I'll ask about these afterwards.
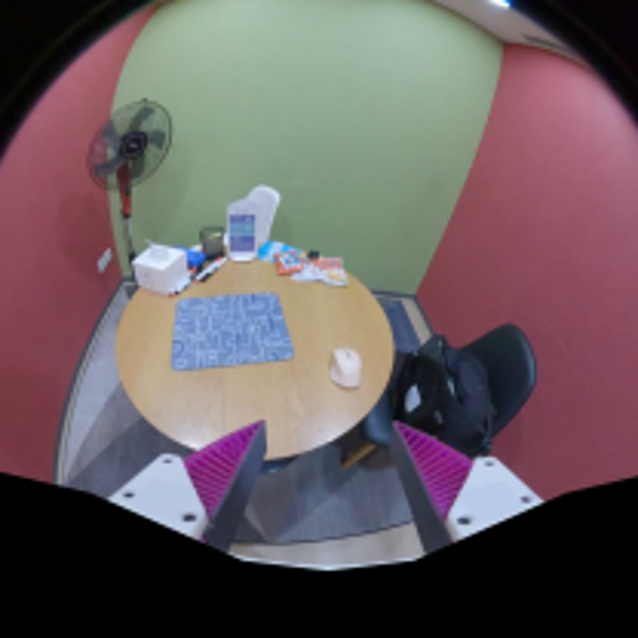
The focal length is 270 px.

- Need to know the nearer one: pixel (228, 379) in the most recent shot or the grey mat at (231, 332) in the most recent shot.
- Pixel (228, 379) in the most recent shot.
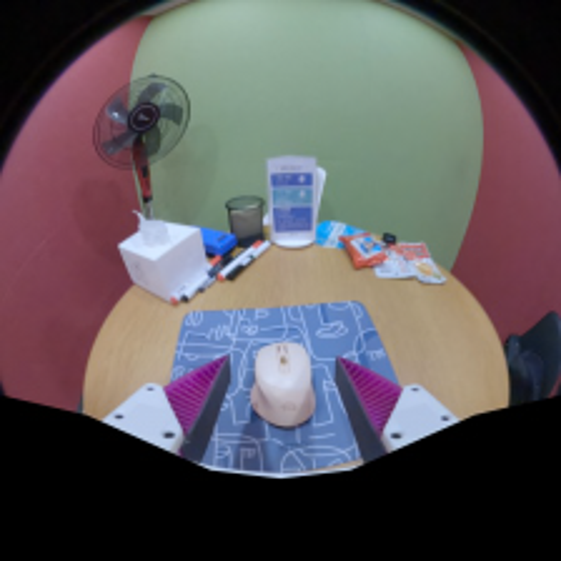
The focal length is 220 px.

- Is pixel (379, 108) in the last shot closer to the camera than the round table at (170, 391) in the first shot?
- No.
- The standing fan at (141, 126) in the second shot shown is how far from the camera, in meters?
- ~0.536 metres.
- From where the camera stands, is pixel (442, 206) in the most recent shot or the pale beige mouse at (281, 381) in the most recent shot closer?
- The pale beige mouse at (281, 381) in the most recent shot.
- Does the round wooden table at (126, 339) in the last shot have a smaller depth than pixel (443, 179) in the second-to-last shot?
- Yes.
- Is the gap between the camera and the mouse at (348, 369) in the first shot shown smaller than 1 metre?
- Yes.
